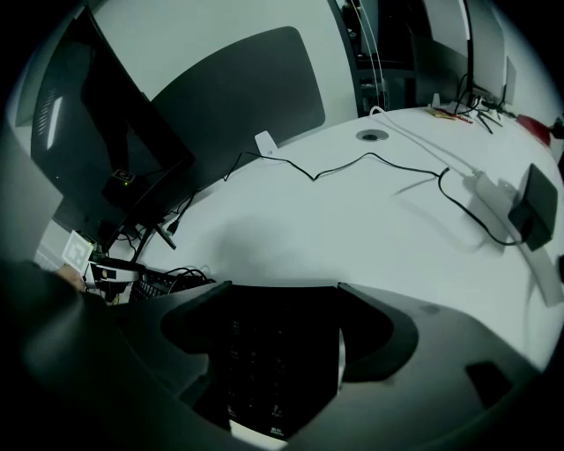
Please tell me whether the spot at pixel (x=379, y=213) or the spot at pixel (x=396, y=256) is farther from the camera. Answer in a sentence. Between the spot at pixel (x=379, y=213) and the spot at pixel (x=396, y=256), the more distant from the lens is the spot at pixel (x=379, y=213).
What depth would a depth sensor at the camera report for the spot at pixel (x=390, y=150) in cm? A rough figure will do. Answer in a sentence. The range from the camera to the spot at pixel (x=390, y=150) is 18 centimeters.
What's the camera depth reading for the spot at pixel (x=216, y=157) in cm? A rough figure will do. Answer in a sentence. The spot at pixel (x=216, y=157) lies at roughly 28 centimeters from the camera.
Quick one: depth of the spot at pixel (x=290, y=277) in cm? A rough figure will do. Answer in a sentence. Measured from the camera, the spot at pixel (x=290, y=277) is 13 centimeters away.
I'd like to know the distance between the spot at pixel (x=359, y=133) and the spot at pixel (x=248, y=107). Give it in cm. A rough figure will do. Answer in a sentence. Going straight from the spot at pixel (x=359, y=133) to the spot at pixel (x=248, y=107) covers 24 centimeters.
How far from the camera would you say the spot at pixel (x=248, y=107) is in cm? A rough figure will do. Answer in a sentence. The camera sees the spot at pixel (x=248, y=107) at a depth of 22 centimeters.
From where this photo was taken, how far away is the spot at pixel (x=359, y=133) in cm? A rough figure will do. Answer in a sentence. The camera is separated from the spot at pixel (x=359, y=133) by 24 centimeters.
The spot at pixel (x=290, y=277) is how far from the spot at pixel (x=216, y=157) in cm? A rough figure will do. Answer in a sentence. A straight line from the spot at pixel (x=216, y=157) to the spot at pixel (x=290, y=277) would be 31 centimeters long.
